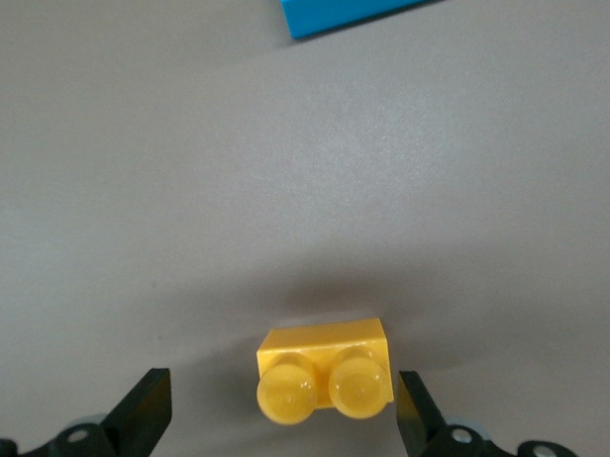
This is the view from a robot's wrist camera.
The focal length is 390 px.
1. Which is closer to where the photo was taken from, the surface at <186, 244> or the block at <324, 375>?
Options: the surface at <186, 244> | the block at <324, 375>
the block at <324, 375>
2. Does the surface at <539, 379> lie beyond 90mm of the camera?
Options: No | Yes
Yes
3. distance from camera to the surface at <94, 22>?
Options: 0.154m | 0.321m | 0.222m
0.222m
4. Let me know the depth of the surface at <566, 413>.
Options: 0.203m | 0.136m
0.203m
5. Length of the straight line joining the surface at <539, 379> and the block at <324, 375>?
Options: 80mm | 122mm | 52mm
122mm
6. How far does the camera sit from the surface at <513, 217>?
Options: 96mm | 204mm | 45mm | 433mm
204mm
